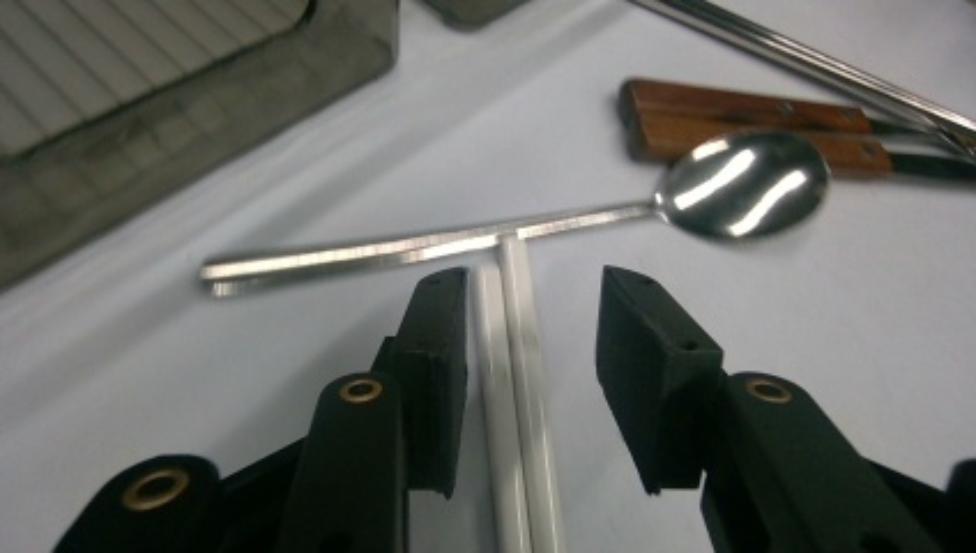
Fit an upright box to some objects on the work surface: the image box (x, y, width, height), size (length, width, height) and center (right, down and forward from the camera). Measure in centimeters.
1. metal spoon: [200, 131, 629, 164]; [18.2, 3.1, 2.0]; [1.6, -2.0, 14.3] cm

